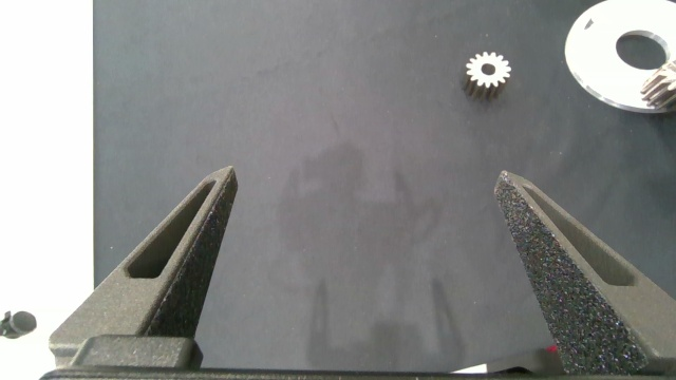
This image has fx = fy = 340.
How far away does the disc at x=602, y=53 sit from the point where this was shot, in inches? approx. 14in
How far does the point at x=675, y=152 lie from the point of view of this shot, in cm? approx. 32cm
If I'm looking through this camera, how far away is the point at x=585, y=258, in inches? approx. 4in
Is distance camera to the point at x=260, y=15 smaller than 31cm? no
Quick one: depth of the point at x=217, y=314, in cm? approx. 32cm
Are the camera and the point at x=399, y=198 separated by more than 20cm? yes
